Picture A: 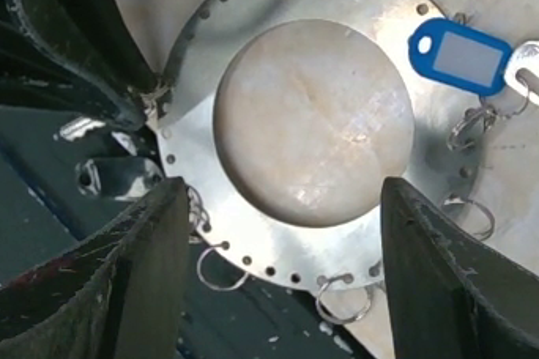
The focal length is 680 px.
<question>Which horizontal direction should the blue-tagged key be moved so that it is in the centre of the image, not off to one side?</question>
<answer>Left.</answer>
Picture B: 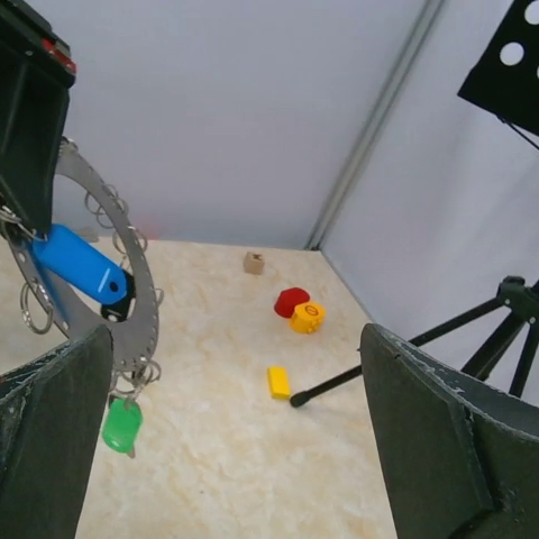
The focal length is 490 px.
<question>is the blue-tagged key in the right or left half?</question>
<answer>Left.</answer>
